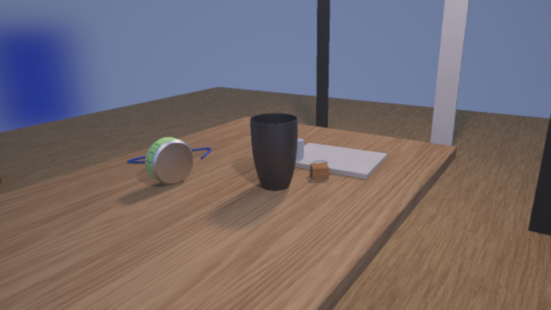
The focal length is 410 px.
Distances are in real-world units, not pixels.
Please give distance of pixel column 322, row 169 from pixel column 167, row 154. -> around 28cm
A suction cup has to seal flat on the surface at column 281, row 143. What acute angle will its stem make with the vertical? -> around 88°
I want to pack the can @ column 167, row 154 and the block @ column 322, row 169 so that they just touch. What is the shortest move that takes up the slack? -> around 22cm
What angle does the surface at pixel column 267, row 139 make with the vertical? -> around 1°
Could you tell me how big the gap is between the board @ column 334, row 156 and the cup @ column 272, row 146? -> around 7cm
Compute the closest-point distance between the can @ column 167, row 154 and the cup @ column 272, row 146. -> around 12cm
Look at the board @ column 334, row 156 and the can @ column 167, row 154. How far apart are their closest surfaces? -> around 18cm
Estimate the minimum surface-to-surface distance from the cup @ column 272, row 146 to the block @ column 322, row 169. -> around 4cm
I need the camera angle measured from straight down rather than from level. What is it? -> around 72°
